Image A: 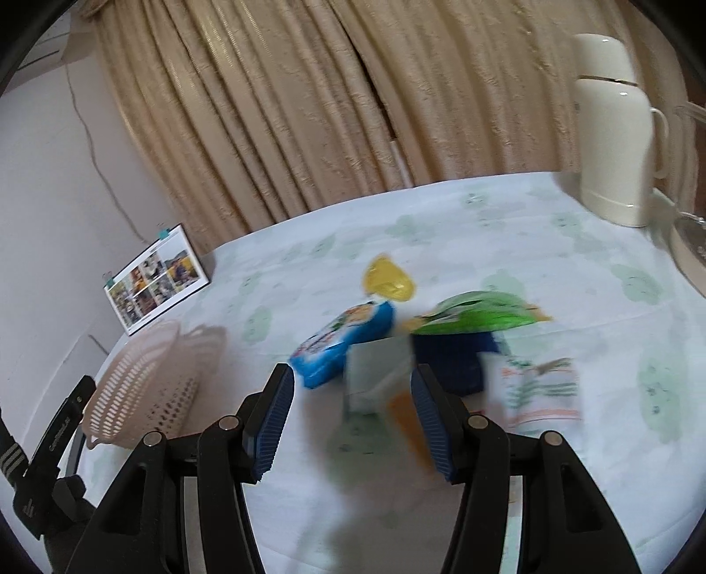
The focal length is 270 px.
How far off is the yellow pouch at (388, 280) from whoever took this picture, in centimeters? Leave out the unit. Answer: 25
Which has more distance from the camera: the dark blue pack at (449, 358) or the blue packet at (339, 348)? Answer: blue packet
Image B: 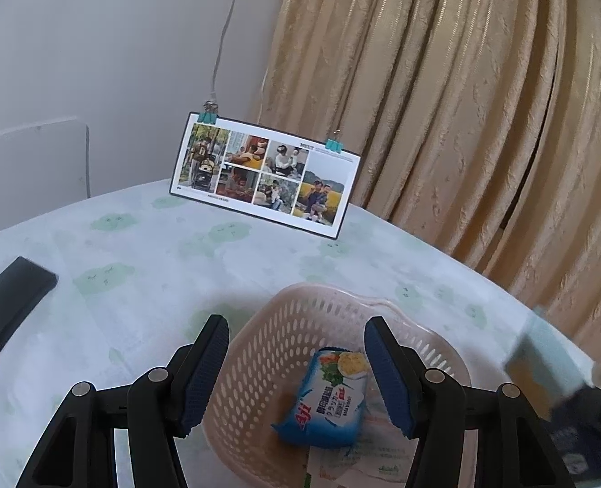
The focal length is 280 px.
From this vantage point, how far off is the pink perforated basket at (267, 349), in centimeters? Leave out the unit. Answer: 18
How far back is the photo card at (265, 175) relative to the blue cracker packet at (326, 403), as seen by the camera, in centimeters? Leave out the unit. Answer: 27
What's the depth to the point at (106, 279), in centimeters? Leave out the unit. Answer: 23
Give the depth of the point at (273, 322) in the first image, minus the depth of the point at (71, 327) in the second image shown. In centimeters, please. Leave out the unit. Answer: 14
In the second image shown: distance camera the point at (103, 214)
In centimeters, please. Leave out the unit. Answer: 32
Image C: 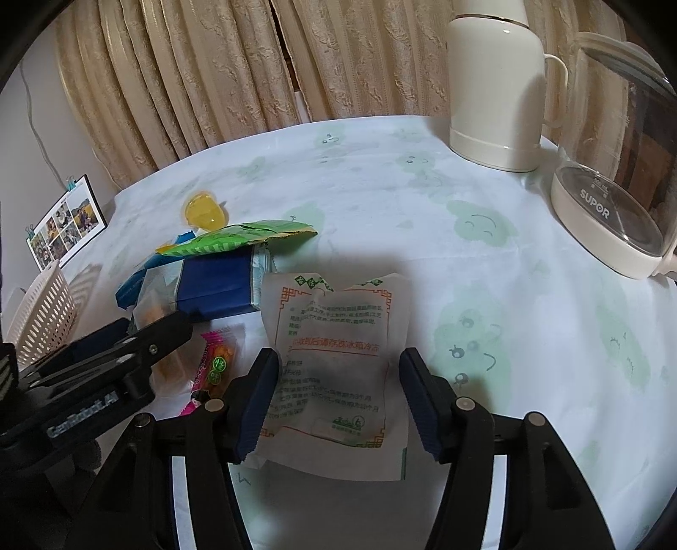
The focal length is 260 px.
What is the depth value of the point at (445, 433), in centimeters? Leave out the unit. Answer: 6
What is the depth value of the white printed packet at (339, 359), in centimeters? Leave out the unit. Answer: 11
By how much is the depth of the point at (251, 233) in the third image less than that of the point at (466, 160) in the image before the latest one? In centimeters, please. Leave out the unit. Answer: 61
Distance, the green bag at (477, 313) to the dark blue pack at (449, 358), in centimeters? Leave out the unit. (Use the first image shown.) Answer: 4
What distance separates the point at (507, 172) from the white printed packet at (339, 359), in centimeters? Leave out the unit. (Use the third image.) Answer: 27
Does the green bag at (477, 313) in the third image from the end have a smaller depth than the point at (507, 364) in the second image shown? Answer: Yes
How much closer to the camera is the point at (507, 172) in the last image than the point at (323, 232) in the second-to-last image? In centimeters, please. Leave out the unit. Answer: 22
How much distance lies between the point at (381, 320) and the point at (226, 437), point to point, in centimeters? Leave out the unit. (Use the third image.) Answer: 8
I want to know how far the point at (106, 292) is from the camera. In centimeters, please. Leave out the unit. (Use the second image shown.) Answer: 22
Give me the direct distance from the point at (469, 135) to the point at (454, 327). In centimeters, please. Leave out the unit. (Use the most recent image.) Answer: 23
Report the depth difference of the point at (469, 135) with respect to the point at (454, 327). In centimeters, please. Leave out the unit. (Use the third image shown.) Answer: 10
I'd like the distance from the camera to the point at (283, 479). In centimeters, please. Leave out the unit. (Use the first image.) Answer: 16
